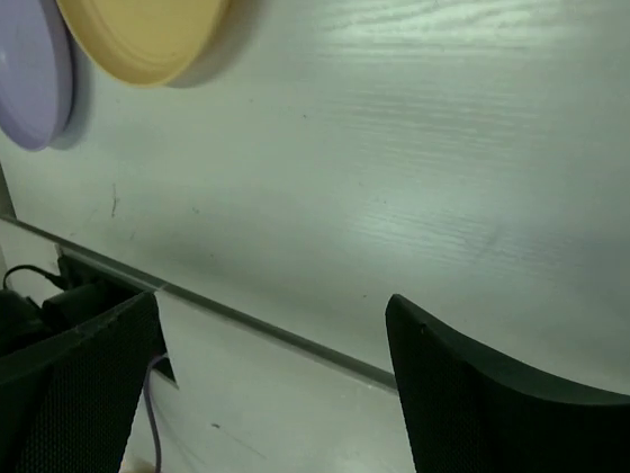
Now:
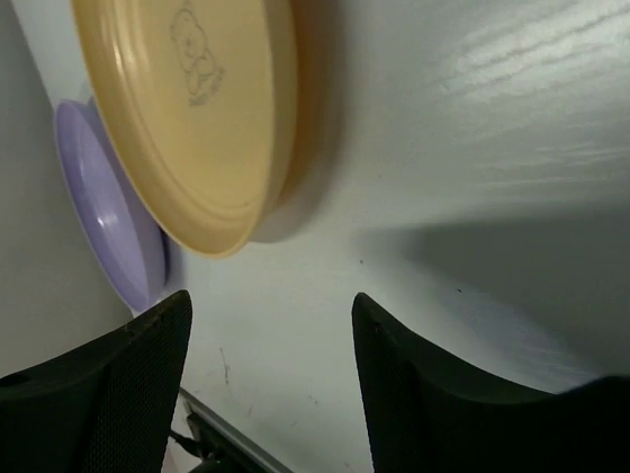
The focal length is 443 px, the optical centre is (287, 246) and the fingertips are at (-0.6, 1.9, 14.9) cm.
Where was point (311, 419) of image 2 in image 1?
[190, 227]
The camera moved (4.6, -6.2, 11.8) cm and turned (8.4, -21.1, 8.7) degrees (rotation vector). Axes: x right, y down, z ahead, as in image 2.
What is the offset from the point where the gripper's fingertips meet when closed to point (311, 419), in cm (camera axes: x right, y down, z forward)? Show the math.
In image 1: (190, 227)
Lens distortion: small
Corrected for the turn = (190, 227) rotated by (-8.4, 21.1, -8.7) degrees = (358, 295)
Disparity in y = 295 − 419 = -124 px
Pixels from centre = 295 − 246 = 49 px
Depth = (focal length × move down − pixels from centre × move ahead) / disparity = (443 × (-6.2) − 49 × 11.8) / (-124) = (-2746.6 − 578.2) / (-124) = -3324.8 / (-124) = 26.8 cm
Right of the camera = (x − centre x) × depth / focal length = (311 − 287) × 26.8 / 443 = 1.5 cm
Down from the camera = (y − centre y) × depth / focal length = (419 − 246) × 26.8 / 443 = 10.5 cm
From the fingertips = (right, down, depth) − fingertips = (1.5, 10.5, 26.8) − (-0.6, 1.9, 14.9) = (2.1, 8.6, 11.9) cm
If I closed now, would that point be between the fingertips? no
